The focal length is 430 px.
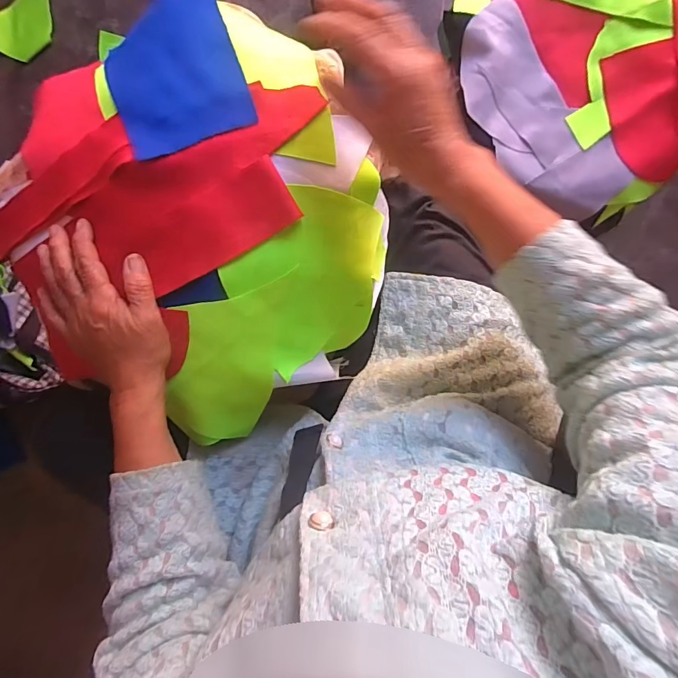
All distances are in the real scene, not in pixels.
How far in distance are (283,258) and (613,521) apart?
277 mm

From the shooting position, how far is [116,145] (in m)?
0.337

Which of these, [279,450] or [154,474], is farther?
[279,450]

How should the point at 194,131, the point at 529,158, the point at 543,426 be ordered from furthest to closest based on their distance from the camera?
the point at 529,158 → the point at 543,426 → the point at 194,131

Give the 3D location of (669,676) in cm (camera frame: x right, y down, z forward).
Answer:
(11.2, 11.4, 16.5)

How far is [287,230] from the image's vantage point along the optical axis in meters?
0.358

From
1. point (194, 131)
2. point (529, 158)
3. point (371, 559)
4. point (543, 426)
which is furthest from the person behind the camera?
point (529, 158)

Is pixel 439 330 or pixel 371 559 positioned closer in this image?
pixel 371 559

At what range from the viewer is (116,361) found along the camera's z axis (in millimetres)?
359

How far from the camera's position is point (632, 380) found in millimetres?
287

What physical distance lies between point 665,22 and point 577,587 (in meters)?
0.585

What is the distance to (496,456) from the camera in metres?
0.371

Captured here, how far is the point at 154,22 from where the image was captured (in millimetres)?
342

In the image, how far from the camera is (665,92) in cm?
47.8

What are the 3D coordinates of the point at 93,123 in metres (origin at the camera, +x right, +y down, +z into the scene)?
(-0.213, -0.187, 0.345)

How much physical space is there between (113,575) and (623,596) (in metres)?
0.348

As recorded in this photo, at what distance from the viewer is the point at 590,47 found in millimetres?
483

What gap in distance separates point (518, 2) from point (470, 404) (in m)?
0.453

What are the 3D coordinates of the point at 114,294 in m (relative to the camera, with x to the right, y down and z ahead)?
(-0.196, -0.039, 0.361)

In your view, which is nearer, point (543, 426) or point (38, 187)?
point (38, 187)

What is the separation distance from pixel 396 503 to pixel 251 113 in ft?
1.042

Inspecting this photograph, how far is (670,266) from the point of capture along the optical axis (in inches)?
32.49

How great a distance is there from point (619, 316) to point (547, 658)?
210 mm
